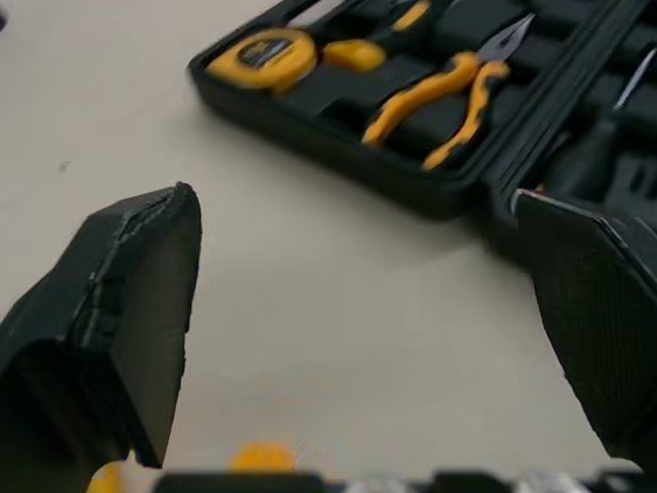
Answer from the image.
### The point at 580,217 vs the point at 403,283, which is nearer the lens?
the point at 580,217

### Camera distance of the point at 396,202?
25.0 centimetres

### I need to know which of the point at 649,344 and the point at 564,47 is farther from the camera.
the point at 564,47

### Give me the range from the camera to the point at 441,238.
22.9 centimetres

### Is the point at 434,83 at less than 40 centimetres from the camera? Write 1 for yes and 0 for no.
1

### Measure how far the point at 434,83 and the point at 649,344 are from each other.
21.8 centimetres

